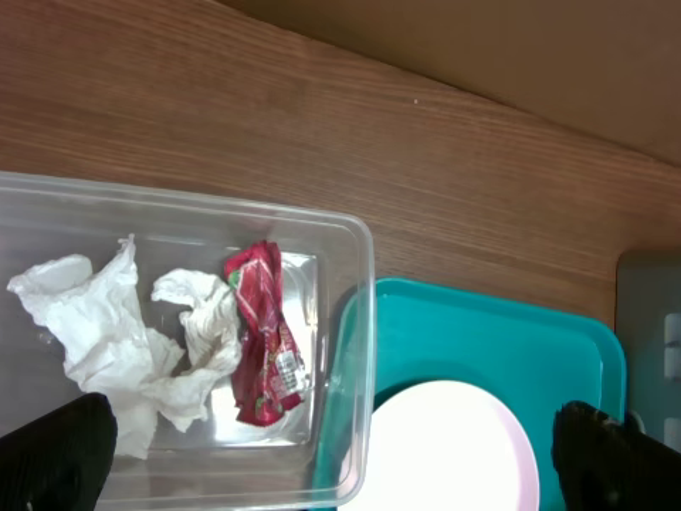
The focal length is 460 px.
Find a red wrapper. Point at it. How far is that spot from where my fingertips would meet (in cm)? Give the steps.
Where the fingertips would meet: pixel (333, 420), depth ≈ 9.5 cm
Red wrapper: pixel (267, 378), depth ≈ 34.3 cm
Forward = object depth − fingertip depth = 34.3 − 9.5 = 24.8 cm
Right of the fingertips ≈ -5.1 cm
Down from the fingertips ≈ 5.6 cm
Straight-line distance = √(forward² + right² + down²) = √(24.8² + (-5.1)² + 5.6²) = 25.9 cm
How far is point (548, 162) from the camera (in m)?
0.501
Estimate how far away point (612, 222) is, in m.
0.513
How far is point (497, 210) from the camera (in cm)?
47.4
